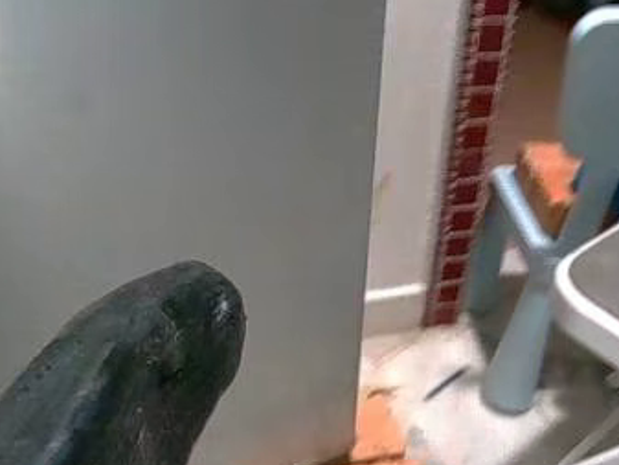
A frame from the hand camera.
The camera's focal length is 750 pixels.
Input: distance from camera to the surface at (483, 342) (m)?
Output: around 1.317 m
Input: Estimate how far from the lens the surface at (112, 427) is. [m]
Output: around 0.069 m
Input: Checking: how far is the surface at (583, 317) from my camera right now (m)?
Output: around 0.723 m
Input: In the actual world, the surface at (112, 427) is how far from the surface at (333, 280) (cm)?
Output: around 62.1 cm
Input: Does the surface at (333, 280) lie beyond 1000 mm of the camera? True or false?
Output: false
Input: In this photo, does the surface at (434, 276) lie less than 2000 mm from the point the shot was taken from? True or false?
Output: true
